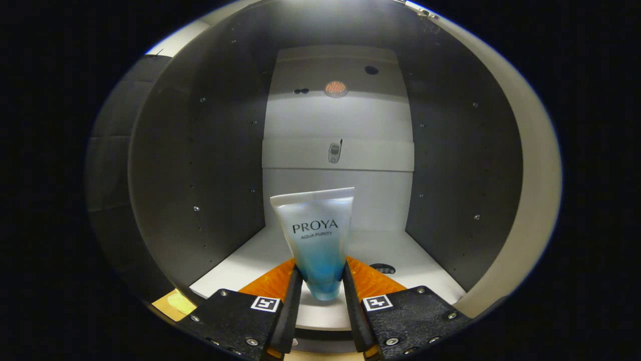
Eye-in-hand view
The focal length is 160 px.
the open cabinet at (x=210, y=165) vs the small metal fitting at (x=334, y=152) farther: small metal fitting
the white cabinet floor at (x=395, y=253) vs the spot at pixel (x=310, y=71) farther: spot at pixel (x=310, y=71)
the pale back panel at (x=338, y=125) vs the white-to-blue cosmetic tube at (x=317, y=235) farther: pale back panel
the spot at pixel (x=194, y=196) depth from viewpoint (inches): 5.8
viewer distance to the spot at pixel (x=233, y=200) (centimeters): 23.2
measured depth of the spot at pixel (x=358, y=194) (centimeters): 32.6
